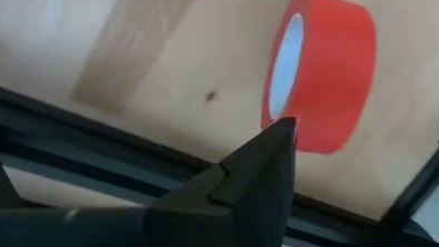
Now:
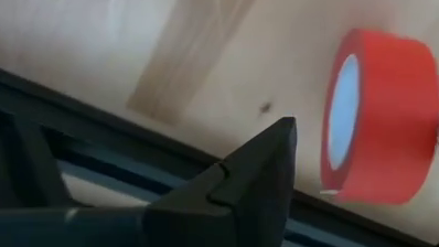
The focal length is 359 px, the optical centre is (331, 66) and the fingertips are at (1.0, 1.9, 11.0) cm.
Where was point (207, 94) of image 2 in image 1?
[152, 83]
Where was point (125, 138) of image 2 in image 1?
[67, 129]
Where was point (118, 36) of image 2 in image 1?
[58, 26]
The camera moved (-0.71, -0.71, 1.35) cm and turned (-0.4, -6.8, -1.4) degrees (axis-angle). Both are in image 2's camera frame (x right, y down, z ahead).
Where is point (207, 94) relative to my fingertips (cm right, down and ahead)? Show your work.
In image 1: (152, 83)
Lens distortion: small
With the camera's turn undone = (152, 83) rotated by (0.4, 6.8, 1.4) degrees = (202, 76)
Parallax in y = 76 - 94 = -18 px
Pixels from centre = 76 - 66 = 10 px
Depth = (focal length * move down - pixels from centre * move ahead) / parallax = (359 * (-0.71) - 10 * 1.35) / (-18) = (-254.89 - 13.5) / (-18) = -268.39 / (-18) = 14.9 cm
Right of the camera = (x - centre x) * depth / focal length = (207 - 331) * 14.9 / 359 = -5.1 cm
Down from the camera = (y - centre y) * depth / focal length = (94 - 66) * 14.9 / 359 = 1.2 cm
From the fingertips = (right, down, depth) - fingertips = (-5.1, 1.2, 14.9) - (1.0, 1.9, 11.0) = (-6.1, -0.7, 3.9) cm
Between the fingers? no
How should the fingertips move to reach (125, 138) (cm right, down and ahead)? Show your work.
In image 1: (67, 129)
Lens distortion: small
With the camera's turn undone = (67, 129) rotated by (0.4, 6.8, 1.4) degrees = (127, 116)
Parallax in y = 116 - 138 = -22 px
Pixels from centre = 116 - 66 = 50 px
Depth = (focal length * move down - pixels from centre * move ahead) / parallax = (359 * (-0.71) - 50 * 1.35) / (-22) = (-254.89 - 67.5) / (-22) = -322.39 / (-22) = 14.7 cm
Right of the camera = (x - centre x) * depth / focal length = (125 - 331) * 14.7 / 359 = -8.4 cm
Down from the camera = (y - centre y) * depth / focal length = (138 - 66) * 14.7 / 359 = 2.9 cm
From the fingertips = (right, down, depth) - fingertips = (-8.4, 2.9, 14.7) - (1.0, 1.9, 11.0) = (-9.4, 1.0, 3.7) cm
Between the fingers? no
